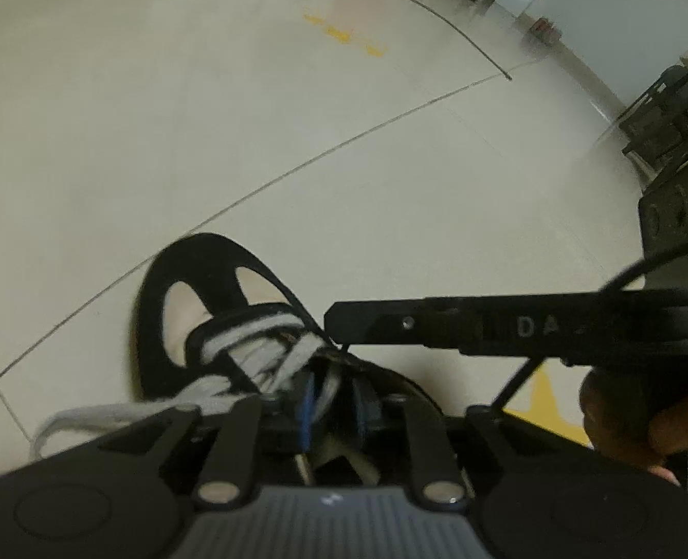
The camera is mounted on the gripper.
point (460, 408) depth value: 27.2 centimeters
camera-to-point (26, 131) distance: 22.9 centimeters
point (271, 435) depth: 8.5 centimeters
nearer to lens (point (65, 438) / point (575, 65)): Point (65, 438)
point (22, 253) camera range: 18.9 centimeters
point (584, 215) depth (from camera): 60.5 centimeters
real distance point (460, 408) to point (584, 215): 53.3 centimeters
